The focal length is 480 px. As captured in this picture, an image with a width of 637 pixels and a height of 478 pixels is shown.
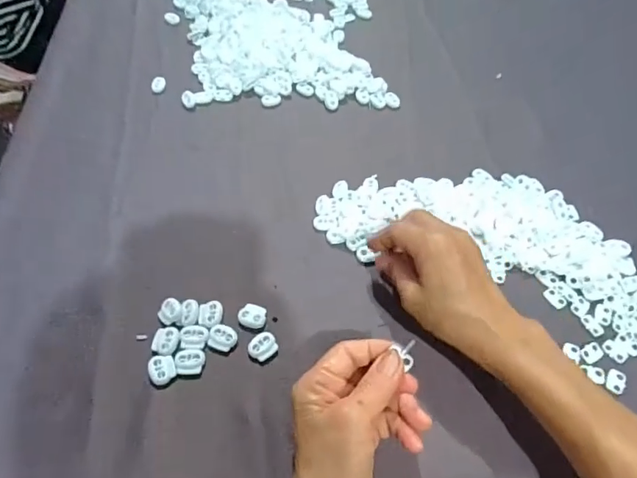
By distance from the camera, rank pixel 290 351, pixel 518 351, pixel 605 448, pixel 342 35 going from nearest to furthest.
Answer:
pixel 605 448, pixel 518 351, pixel 290 351, pixel 342 35

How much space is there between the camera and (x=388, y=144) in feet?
1.688

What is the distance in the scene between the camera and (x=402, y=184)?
0.476 m

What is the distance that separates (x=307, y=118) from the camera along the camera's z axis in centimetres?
53.6

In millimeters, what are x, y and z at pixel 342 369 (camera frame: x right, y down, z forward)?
(16, 85, 314)

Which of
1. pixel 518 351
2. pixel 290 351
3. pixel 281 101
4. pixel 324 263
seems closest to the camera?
pixel 518 351

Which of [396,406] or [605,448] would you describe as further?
[396,406]

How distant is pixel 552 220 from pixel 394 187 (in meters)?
0.148

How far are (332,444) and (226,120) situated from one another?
37.1cm

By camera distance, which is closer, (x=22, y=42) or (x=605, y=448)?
(x=605, y=448)

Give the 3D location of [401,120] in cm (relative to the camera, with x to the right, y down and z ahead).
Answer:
(9.3, -13.2, 54.0)

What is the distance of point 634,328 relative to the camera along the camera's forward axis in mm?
391

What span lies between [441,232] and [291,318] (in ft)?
0.450

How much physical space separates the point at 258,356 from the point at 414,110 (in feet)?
1.097

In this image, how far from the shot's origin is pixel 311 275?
0.415 meters

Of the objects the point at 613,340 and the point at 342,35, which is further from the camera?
the point at 342,35

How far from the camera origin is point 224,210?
0.452 meters

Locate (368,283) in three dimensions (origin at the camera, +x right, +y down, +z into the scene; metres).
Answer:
(0.042, 0.038, 0.412)

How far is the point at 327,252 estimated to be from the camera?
429 mm

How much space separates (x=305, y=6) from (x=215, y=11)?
4.90 inches

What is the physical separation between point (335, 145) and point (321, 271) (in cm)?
15.8

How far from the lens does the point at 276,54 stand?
577mm

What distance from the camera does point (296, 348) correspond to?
14.82 inches
